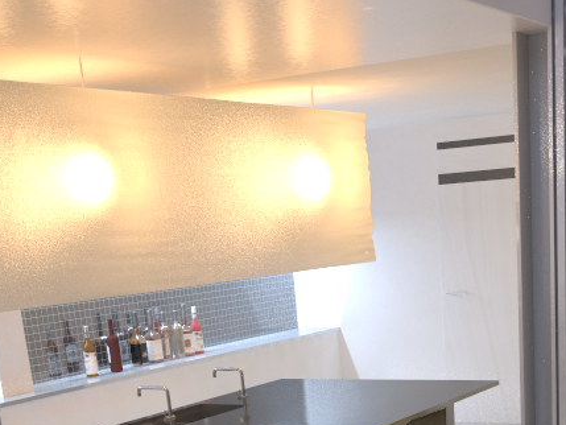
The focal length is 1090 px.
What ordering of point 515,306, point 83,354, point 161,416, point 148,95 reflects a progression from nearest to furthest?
point 148,95 < point 161,416 < point 83,354 < point 515,306

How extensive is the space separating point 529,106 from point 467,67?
53 cm

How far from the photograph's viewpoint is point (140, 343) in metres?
4.10

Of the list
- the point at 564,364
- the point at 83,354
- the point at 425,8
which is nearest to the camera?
the point at 425,8

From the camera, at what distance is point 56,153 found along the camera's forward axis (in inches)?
94.4

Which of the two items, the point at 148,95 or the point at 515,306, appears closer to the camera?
the point at 148,95

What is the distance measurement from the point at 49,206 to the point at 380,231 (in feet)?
8.96

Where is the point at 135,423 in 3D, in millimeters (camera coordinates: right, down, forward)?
(-429, 580, 3137)

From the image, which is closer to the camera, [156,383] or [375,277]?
[156,383]

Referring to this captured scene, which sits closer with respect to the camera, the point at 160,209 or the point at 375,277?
the point at 160,209

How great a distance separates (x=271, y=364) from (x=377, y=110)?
1128 mm

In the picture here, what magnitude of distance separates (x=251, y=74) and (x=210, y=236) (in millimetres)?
430

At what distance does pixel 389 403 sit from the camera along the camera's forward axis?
3.11 m

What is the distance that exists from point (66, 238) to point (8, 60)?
0.38m

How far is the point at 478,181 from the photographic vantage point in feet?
15.4

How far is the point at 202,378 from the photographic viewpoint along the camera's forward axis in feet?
13.9

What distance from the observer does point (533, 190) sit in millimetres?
2614

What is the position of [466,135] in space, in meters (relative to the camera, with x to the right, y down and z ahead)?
(0.74, -0.29, 4.72)

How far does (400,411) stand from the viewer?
2.96m

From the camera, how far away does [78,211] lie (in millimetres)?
2429

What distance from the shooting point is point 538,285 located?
261 cm

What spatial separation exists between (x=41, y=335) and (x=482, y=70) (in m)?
1.70

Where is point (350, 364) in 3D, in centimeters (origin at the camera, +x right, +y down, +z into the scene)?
(30, 67, 505)
